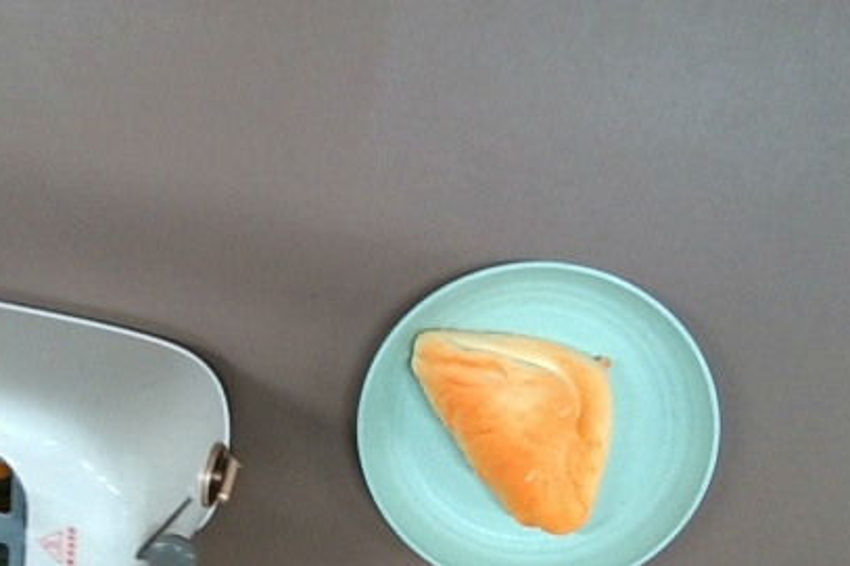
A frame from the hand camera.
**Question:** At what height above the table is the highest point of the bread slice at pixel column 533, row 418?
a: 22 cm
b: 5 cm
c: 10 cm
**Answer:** b

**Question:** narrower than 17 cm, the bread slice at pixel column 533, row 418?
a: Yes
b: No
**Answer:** a

